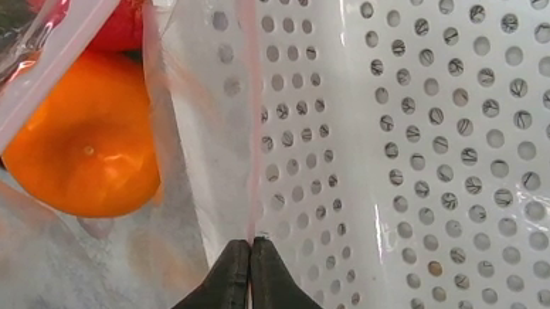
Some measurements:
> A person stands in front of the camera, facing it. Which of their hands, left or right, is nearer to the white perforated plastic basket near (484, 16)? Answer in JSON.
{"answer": "left"}
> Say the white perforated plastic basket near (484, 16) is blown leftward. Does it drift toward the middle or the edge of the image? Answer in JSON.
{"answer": "the middle"}
